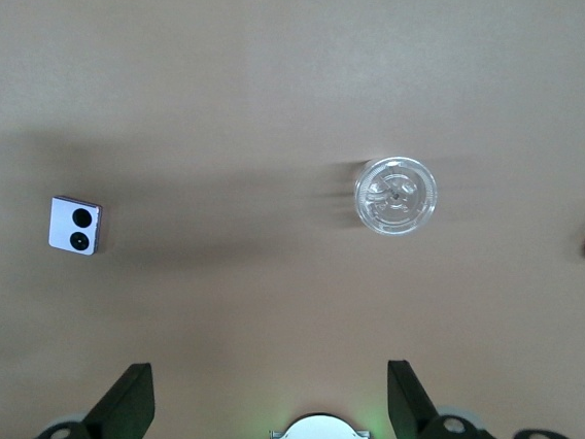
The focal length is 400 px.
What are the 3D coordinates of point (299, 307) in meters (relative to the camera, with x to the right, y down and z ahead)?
(0.011, 0.149, 0.673)

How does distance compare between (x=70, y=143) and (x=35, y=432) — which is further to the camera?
(x=35, y=432)

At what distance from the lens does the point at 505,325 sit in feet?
2.19

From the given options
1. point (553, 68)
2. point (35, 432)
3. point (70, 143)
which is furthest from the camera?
point (35, 432)

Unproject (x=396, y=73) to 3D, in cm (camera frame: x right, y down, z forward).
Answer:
(14.9, -21.0, 57.2)

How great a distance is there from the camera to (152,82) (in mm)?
590

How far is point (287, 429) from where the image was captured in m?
0.74

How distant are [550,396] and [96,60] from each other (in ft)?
3.08

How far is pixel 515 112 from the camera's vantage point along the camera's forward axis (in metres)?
0.58

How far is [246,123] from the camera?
1.966ft

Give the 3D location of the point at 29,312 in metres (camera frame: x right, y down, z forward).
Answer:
(-0.462, 0.164, 0.697)

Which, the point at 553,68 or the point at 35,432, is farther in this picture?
the point at 35,432

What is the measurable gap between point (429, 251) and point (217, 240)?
34.3cm

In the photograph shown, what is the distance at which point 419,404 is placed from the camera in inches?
4.54

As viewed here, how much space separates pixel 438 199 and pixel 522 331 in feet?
0.93

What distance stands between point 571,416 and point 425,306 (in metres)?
0.36

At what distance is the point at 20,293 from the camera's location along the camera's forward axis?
0.69 m

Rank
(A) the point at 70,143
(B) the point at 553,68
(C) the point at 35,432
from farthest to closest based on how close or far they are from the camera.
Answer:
(C) the point at 35,432, (A) the point at 70,143, (B) the point at 553,68

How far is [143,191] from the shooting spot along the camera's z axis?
63.2 centimetres

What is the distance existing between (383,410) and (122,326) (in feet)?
1.62

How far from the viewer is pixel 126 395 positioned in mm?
128

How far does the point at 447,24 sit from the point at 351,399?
0.63 metres
